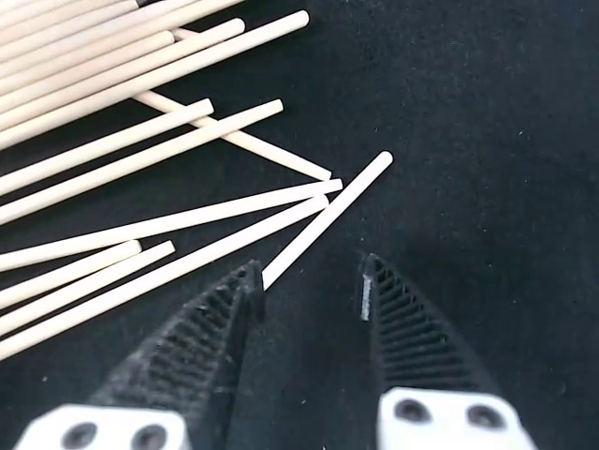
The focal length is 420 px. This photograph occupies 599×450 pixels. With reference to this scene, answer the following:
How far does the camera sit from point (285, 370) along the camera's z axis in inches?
6.30

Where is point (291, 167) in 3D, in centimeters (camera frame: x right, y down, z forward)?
(-0.1, -2.1, 17.1)

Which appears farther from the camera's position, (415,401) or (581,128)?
(581,128)

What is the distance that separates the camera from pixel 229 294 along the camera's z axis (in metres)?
0.12

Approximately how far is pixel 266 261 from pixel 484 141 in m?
0.10

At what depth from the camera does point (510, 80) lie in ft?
0.61

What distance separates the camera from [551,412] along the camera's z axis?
16.7 centimetres

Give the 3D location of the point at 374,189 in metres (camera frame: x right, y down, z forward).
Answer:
(0.033, -0.012, 0.174)

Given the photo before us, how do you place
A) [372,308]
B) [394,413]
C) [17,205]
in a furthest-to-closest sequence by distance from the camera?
[17,205] > [372,308] > [394,413]

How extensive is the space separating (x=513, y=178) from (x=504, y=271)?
0.129 ft

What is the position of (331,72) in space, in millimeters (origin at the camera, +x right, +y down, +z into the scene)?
(16, -61, 179)

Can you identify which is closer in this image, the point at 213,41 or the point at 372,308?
the point at 372,308

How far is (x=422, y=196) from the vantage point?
0.576 ft

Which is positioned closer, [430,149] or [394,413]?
[394,413]

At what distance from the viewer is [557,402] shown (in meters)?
0.17

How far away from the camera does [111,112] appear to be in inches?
6.60

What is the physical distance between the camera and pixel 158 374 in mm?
91

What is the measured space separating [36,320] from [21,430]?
0.04m

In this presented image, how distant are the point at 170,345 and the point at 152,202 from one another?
79 millimetres

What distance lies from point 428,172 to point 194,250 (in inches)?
3.95

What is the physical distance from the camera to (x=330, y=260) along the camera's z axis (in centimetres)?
16.8

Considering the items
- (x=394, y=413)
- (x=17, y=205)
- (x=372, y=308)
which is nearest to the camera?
(x=394, y=413)

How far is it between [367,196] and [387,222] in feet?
0.04
